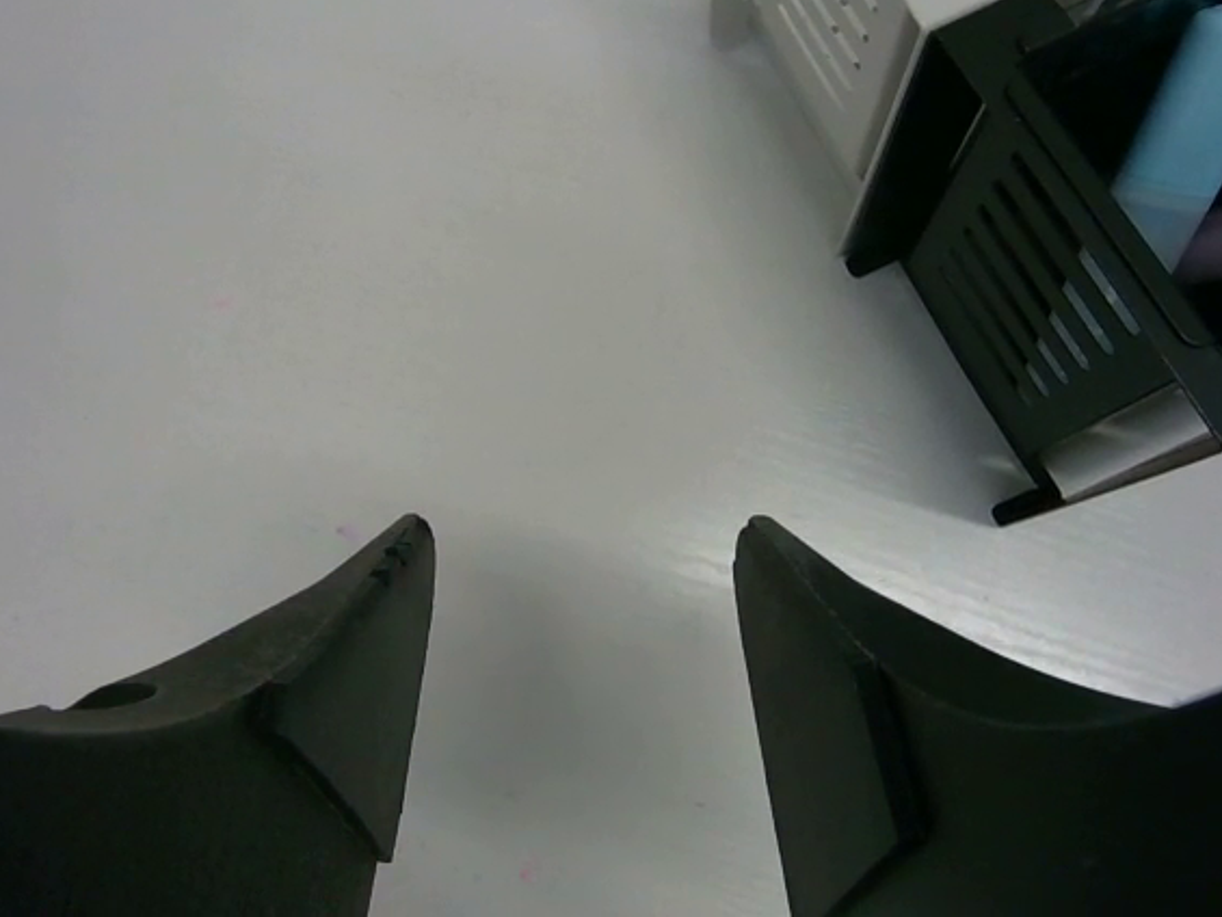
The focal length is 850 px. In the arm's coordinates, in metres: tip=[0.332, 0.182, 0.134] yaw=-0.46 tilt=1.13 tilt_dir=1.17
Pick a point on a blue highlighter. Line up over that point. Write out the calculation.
Blue highlighter: at (1220, 78)
Spot straight below the gripper: (647, 594)
Offset right in the image ≈ 0.143 m
Offset up in the image ≈ 0.103 m
Image right, in the arm's axes = (cos(yaw), sin(yaw)) = (cos(-0.46), sin(-0.46)) = (0.896, -0.444)
Image up, in the arm's axes = (-sin(yaw), cos(yaw)) = (0.444, 0.896)
Move = offset right * image right + offset up * image up = 0.143 * (0.896, -0.444) + 0.103 * (0.444, 0.896) = (0.174, 0.029) m
Goal = tip + move = (0.332, 0.182) + (0.174, 0.029) = (0.506, 0.211) m
Length of the move = sqrt(0.174^2 + 0.029^2) = 0.176 m
Lined up already (within 0.02 m)? 0.176 >= 0.02, so no
